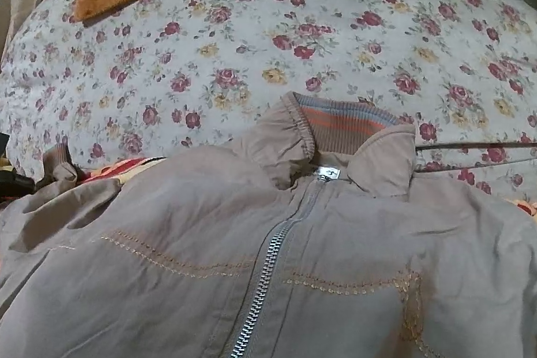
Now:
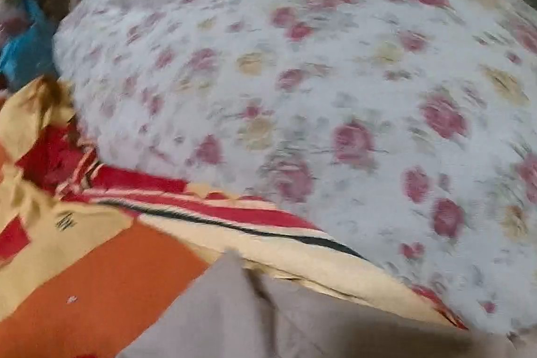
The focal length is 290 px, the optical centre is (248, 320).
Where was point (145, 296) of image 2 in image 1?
hidden
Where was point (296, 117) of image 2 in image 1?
[127, 117]
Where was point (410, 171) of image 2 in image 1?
[173, 112]
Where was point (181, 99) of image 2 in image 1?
[78, 132]
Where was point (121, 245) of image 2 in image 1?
hidden
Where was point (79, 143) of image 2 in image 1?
hidden
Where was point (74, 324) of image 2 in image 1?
hidden
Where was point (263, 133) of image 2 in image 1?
[116, 130]
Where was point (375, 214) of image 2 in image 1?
[166, 137]
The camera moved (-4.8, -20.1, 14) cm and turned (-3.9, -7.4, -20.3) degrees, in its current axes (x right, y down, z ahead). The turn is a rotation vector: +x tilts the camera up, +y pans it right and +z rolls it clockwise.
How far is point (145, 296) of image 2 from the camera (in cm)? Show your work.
Match in image 1: hidden, so can't triangulate
Depth ~ 16.4 cm
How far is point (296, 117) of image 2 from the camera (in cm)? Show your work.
Match in image 1: (127, 117)
Lens distortion: too large to triangulate
Depth ~ 14.8 cm
